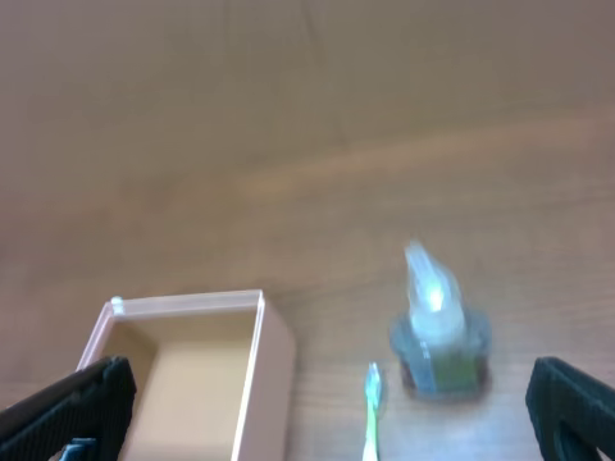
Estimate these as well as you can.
[request] Report the point-to-point distance between the surface at [534, 48] and the surface at [218, 401]. Use cm. Just the number.
[reply] 58.3
[request] Judge whether the surface at [534, 48] lies more than 29cm away from the camera. True or false?
[reply] True
[request] I'd like to know which is nearer the camera: the surface at [427, 19] or the surface at [109, 191].
[reply] surface at [427, 19]
